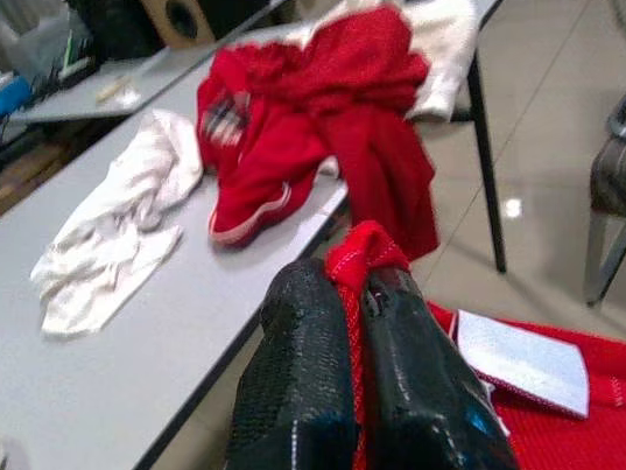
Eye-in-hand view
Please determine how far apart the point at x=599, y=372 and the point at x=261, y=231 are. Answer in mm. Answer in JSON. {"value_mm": 450}
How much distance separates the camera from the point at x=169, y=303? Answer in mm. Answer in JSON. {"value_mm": 502}
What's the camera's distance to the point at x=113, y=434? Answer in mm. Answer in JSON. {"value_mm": 394}
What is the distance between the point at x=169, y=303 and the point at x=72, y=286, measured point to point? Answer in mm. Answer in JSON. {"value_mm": 140}
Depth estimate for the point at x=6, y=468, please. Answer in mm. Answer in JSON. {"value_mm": 407}
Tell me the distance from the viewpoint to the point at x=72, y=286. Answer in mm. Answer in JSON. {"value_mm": 553}
